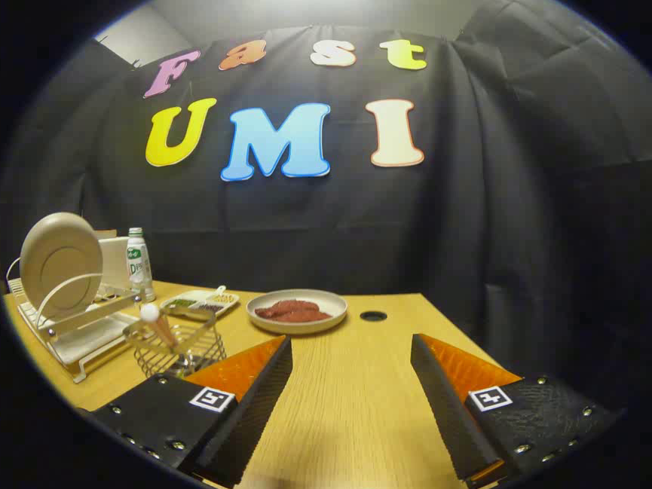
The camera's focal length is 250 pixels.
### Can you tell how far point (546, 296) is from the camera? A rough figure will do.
46 centimeters.

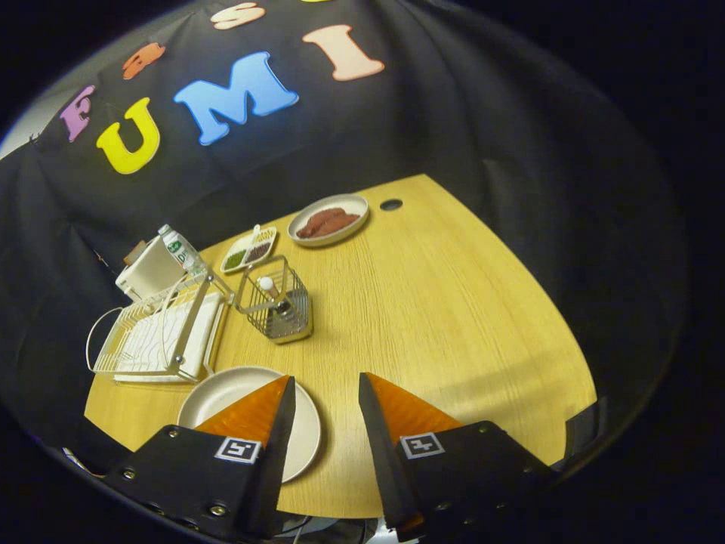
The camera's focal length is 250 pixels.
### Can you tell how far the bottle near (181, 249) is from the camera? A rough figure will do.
51 centimeters.

